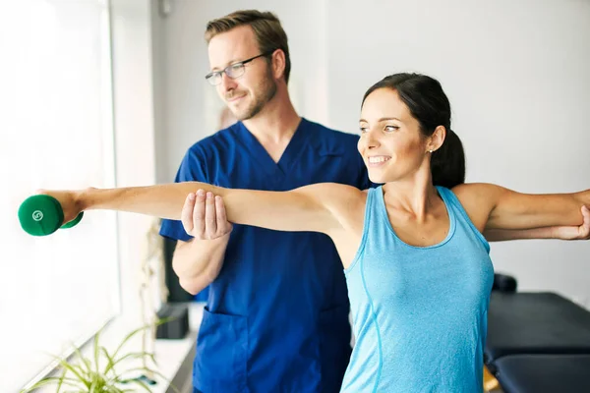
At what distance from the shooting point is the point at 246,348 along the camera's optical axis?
1.48 m

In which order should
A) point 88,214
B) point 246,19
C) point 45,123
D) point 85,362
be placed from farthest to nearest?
point 88,214
point 45,123
point 85,362
point 246,19

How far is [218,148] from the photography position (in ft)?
4.94

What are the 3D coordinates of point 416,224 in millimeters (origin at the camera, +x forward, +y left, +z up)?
(1205, -276, -64)

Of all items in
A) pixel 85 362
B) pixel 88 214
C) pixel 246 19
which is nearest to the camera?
pixel 246 19

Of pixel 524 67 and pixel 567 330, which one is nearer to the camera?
pixel 567 330

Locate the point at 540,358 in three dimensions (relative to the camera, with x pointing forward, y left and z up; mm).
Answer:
(2016, -933, -615)

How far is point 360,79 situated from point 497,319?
1.60 metres

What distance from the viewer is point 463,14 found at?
3219mm

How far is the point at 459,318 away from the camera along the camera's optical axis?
3.59ft

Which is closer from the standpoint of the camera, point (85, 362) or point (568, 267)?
point (85, 362)

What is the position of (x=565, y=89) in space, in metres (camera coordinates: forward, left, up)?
(3.27, -1.67, 0.66)

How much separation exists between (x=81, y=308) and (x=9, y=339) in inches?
27.3

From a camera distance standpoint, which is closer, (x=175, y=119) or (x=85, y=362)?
(x=85, y=362)

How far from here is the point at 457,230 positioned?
3.86ft

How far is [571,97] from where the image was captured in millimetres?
3246

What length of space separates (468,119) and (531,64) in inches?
19.7

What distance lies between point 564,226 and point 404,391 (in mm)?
656

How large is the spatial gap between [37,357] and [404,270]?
149 centimetres

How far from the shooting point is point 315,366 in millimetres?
1469

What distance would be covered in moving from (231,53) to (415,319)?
2.67ft

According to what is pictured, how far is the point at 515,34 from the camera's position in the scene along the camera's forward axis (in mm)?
3262

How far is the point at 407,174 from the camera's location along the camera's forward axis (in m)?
1.21
